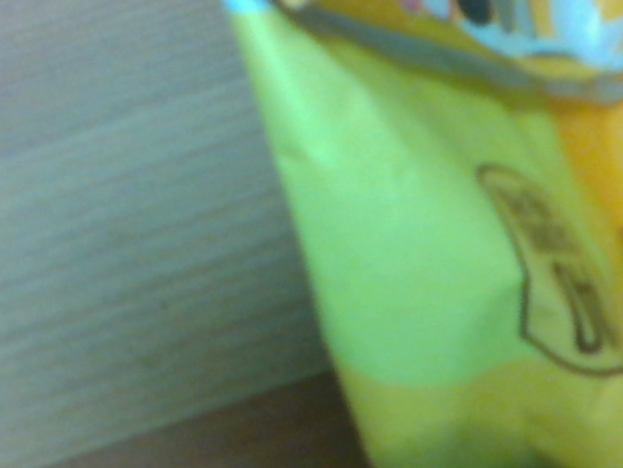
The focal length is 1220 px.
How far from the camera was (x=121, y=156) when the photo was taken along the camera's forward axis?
0.491ft

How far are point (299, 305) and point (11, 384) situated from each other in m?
0.037

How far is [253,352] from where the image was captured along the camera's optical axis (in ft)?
0.502

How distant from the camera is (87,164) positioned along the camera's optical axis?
15.0 centimetres

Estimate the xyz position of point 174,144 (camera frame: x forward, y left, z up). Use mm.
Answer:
(150, 17, 11)

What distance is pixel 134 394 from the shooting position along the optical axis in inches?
6.01

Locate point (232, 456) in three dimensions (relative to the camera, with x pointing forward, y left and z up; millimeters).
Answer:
(154, 10, -28)

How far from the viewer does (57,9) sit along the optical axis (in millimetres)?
148

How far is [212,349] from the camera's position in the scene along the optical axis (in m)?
0.153

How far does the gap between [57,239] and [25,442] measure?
0.026 meters

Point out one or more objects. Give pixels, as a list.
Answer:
- chip bag (609, 347)

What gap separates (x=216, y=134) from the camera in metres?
0.151

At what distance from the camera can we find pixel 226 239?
0.152 metres
